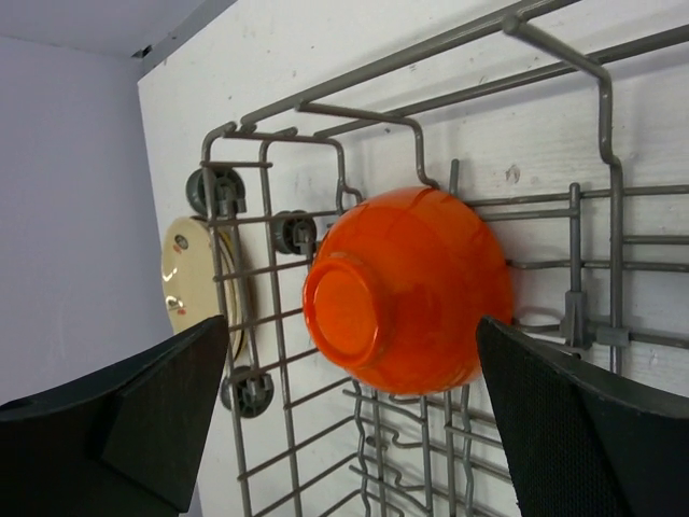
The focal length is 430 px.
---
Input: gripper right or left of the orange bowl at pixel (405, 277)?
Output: left
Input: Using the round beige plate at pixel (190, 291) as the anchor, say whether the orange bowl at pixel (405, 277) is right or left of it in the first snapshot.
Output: right
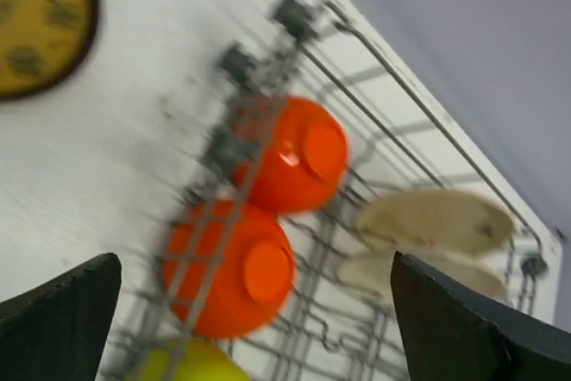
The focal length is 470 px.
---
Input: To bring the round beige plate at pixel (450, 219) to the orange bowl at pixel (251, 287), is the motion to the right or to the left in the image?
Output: left
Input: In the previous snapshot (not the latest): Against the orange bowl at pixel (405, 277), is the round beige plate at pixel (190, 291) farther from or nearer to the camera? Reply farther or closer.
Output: farther
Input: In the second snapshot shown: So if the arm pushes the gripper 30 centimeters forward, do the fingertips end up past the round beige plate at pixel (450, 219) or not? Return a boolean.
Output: true
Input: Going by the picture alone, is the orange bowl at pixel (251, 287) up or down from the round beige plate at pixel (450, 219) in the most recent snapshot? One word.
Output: down
